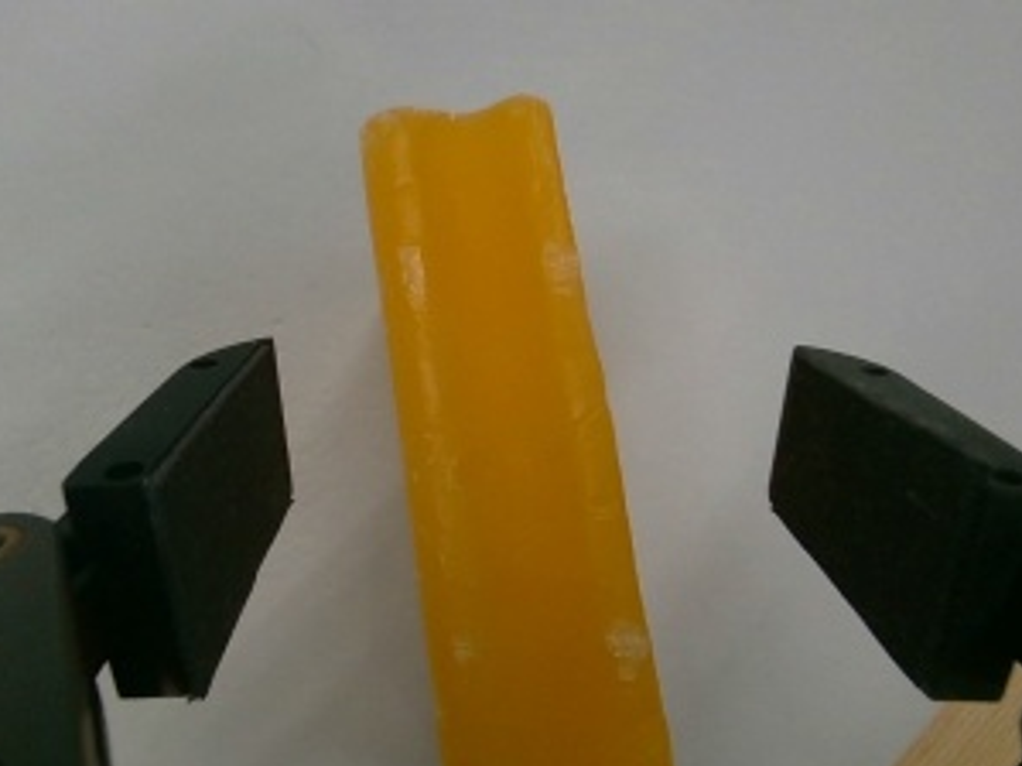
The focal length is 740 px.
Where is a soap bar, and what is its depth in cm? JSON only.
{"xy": [545, 678], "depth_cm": 9.3}
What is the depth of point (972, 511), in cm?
7.2
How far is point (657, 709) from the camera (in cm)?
9.4
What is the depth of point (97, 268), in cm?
16.7
